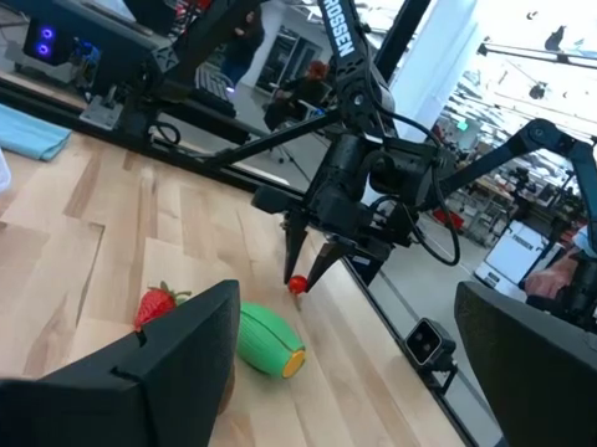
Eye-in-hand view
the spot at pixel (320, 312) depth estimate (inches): 20
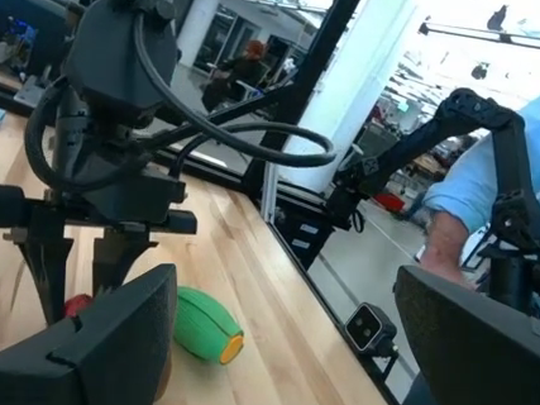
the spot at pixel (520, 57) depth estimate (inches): 157
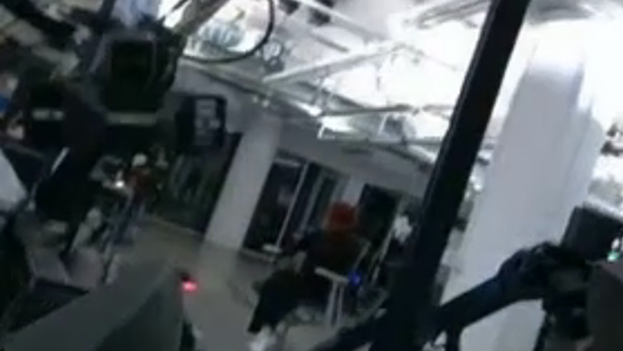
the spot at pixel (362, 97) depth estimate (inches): 204
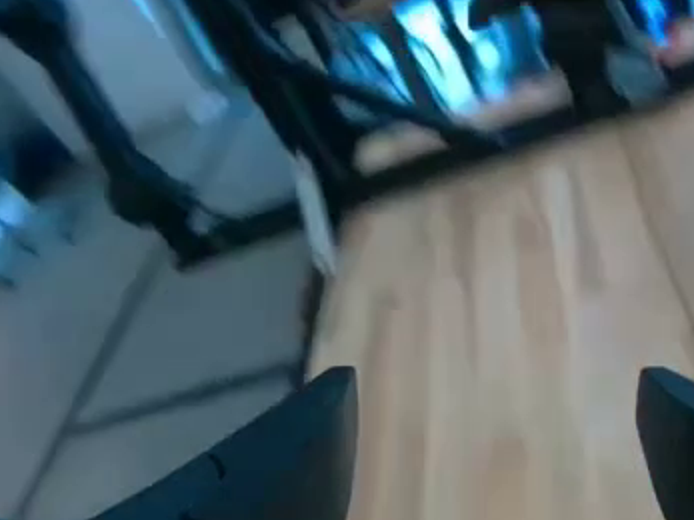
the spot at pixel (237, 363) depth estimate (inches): 93
